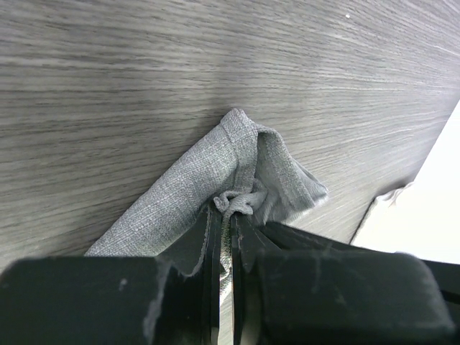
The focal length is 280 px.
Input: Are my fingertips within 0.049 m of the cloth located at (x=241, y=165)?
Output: Yes
